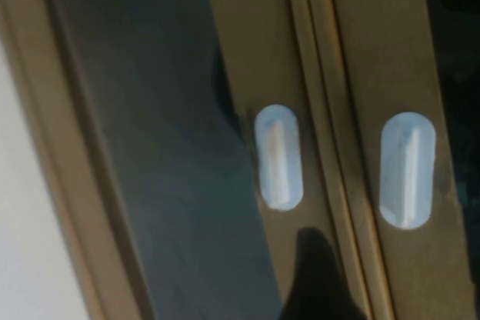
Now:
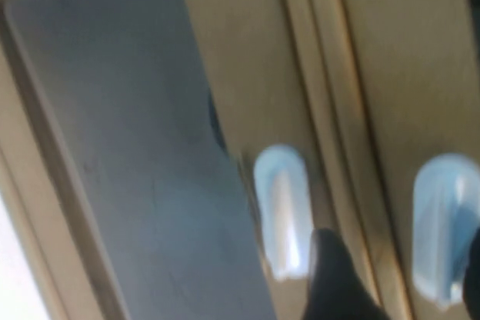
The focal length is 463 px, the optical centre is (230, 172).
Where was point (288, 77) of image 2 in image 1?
[286, 45]
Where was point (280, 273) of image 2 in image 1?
[272, 207]
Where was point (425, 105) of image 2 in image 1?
[391, 69]
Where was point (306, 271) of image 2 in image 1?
[294, 206]
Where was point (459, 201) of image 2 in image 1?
[414, 145]
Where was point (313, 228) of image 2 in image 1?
[301, 170]
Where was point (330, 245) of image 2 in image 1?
on the gripper
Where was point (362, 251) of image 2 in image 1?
[339, 188]
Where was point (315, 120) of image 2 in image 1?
[305, 81]
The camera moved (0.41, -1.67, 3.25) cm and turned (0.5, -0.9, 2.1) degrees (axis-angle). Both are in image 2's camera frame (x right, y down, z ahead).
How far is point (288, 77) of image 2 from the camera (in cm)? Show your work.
Same point in image 1: (286, 45)
Lens distortion: small
Without the rotation = (286, 45) rotated by (-0.5, 0.9, -2.1) degrees = (289, 47)
Shift in y = 47 - 77 = -30 px
Pixels from centre = 47 - 172 = -125 px
Depth = (focal length * move down - pixels from centre * move ahead) / shift = (463 * (-1.67) - (-125) * 3.25) / (-30) = (-773.21 - (-406.25)) / (-30) = -366.96 / (-30) = 12.2 cm
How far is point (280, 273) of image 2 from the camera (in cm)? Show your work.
Same point in image 1: (272, 207)
Lens distortion: small
Without the rotation = (272, 207) rotated by (-0.5, 0.9, -2.1) degrees = (281, 209)
Shift in y = 209 - 273 = -64 px
Pixels from centre = 209 - 172 = 37 px
Depth = (focal length * move down - pixels from centre * move ahead) / shift = (463 * (-1.67) - 37 * 3.25) / (-64) = (-773.21 - 120.25) / (-64) = -893.46 / (-64) = 14.0 cm
